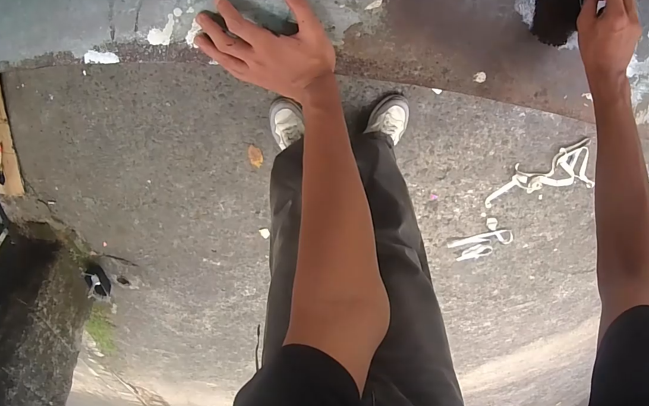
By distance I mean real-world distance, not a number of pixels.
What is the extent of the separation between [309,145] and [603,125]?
1.053ft

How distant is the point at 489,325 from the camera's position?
1.944 metres

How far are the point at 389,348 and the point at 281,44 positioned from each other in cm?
47.2

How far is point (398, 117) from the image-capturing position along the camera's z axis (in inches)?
39.26

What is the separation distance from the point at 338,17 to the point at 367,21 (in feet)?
0.106

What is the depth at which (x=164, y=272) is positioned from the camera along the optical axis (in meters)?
1.523

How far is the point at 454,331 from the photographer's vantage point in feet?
6.349

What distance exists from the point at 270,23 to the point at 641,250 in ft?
1.491

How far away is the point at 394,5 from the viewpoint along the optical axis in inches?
13.69

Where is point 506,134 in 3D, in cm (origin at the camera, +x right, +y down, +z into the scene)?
(58.7, -22.6, 107.1)

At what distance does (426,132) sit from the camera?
1.063 meters

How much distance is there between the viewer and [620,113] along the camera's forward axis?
28.7 cm

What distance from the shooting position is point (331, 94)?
36.7 centimetres

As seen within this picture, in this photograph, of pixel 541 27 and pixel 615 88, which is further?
pixel 541 27

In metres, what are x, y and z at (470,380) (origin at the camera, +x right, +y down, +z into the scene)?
(1.160, 1.535, 2.660)

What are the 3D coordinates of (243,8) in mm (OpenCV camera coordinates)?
(-99, -206, 353)

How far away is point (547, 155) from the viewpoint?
113.0 cm

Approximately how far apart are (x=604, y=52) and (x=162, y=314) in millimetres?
2031

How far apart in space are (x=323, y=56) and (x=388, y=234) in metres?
0.436
